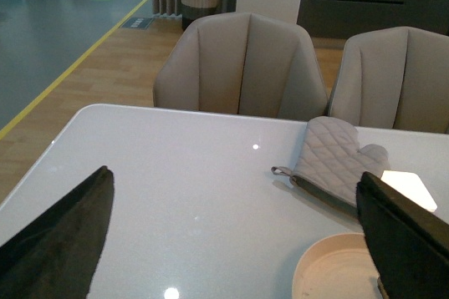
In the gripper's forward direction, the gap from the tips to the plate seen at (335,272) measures 19.3 centimeters.
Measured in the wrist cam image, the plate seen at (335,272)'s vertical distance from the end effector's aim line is 33.6 centimeters down.
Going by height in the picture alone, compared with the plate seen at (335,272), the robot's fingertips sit higher.
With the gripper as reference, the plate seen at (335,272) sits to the right.
